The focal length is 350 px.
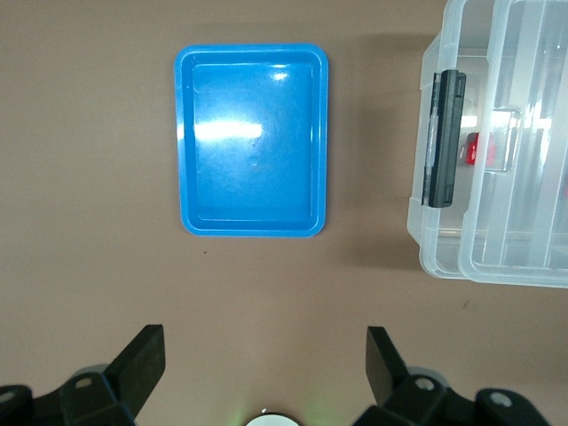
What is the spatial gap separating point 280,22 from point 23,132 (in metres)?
0.52

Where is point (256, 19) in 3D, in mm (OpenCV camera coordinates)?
(-52, -343, 593)

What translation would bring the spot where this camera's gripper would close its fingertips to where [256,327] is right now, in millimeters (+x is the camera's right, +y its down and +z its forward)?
(-50, 162, 535)

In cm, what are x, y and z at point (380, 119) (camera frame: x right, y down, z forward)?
(16.8, -17.5, 61.6)

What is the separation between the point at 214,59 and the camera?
0.60 metres

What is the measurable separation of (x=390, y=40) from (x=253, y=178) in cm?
34.0

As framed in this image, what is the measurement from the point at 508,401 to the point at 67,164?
752 mm

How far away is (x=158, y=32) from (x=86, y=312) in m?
0.57

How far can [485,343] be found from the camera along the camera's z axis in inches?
27.09

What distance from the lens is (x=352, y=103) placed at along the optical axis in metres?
0.61

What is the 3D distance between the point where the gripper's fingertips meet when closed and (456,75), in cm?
43.1

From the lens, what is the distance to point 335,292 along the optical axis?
26.77 inches

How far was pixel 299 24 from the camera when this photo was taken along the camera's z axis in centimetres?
59.2

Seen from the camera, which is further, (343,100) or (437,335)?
(437,335)

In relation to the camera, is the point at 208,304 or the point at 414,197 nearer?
the point at 414,197

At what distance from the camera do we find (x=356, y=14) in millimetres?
586

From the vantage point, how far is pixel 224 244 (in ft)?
2.20

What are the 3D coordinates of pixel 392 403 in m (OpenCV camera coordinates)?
(0.030, 0.052, 0.095)

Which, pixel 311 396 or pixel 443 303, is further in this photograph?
pixel 311 396

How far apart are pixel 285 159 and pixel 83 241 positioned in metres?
0.43

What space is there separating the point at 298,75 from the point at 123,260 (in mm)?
489

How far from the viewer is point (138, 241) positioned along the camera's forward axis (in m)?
0.68

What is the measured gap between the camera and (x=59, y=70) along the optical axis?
621 mm

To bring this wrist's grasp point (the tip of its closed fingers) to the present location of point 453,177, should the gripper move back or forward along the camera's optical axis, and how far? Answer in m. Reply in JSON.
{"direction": "forward", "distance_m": 0.304}

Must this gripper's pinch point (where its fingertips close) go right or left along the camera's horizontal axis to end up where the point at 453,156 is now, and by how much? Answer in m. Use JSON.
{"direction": "right", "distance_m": 0.234}
